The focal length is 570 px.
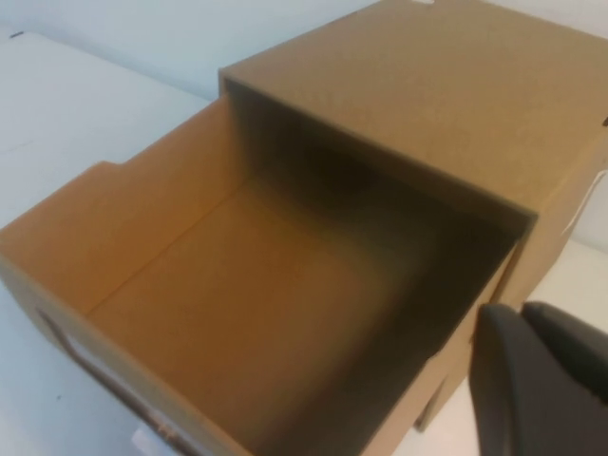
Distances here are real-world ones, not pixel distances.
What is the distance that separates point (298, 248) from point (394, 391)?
0.526 feet

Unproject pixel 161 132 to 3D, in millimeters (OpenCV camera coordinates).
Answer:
(-211, -159, 896)

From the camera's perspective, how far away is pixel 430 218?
0.547m

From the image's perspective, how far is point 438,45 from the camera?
54.6 cm

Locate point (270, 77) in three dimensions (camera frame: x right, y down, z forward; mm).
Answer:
(-22, -132, 482)

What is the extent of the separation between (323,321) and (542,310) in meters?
0.373

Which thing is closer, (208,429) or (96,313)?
(208,429)

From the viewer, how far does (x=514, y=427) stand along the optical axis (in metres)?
0.064

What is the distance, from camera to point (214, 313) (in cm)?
48.4

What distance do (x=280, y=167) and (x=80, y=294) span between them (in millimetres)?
240

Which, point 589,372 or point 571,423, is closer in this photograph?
point 571,423

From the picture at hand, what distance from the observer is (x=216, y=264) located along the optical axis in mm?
519

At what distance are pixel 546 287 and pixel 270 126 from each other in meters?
0.402

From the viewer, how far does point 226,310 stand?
0.486m

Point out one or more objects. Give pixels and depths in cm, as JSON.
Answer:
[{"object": "drawer", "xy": [237, 313], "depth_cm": 48.3}, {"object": "sleeve", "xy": [427, 85], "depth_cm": 48.3}]

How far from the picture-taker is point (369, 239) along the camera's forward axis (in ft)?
1.751

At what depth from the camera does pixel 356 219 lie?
551mm

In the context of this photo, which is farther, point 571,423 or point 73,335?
point 73,335
